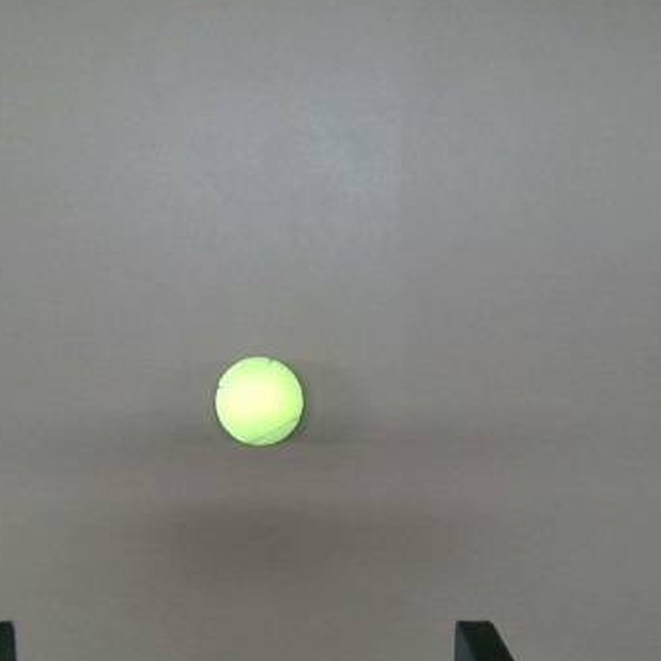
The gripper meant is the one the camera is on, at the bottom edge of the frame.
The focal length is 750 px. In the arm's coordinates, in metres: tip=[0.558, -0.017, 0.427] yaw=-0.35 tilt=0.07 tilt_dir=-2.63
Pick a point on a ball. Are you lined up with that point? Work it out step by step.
Ball: at (262, 404)
Where the gripper would land: (296, 356)
Error right in the image ≈ -0.025 m
Error up in the image ≈ -0.028 m
Image right, in the arm's axes = (cos(yaw), sin(yaw)) = (cos(-0.35), sin(-0.35)) = (0.939, -0.343)
Image up, in the arm's axes = (-sin(yaw), cos(yaw)) = (0.343, 0.939)
Move = error right · image right + error up · image up = -0.025 · (0.939, -0.343) + (-0.028) · (0.343, 0.939) = (-0.033, -0.018) m
New position = tip + move = (0.558, -0.017) + (-0.033, -0.018) = (0.525, -0.035) m
Length of the move = √((-0.033)² + (-0.018)²) = 0.038 m
Lined up (within 0.02 m)? 0.038 ≥ 0.02, so no
